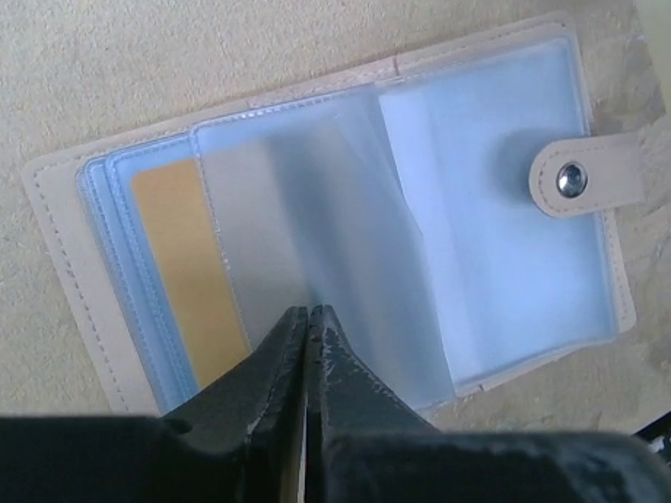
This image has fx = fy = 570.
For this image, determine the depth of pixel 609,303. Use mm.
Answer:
approximately 193 mm
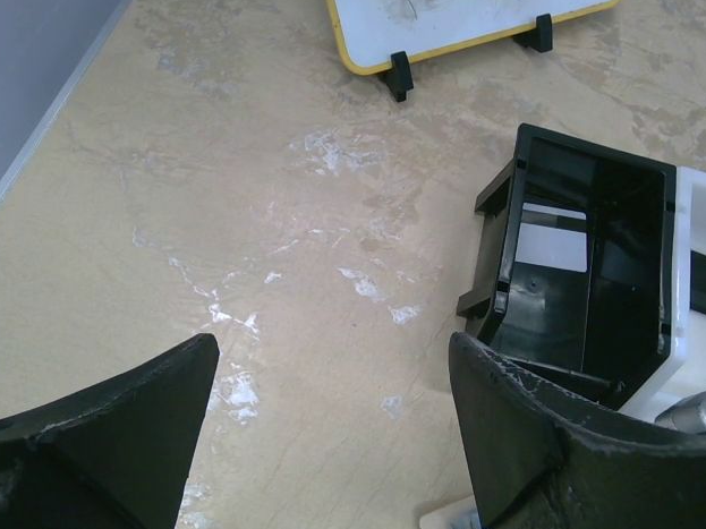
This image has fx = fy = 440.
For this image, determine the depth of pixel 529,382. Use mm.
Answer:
approximately 98 mm
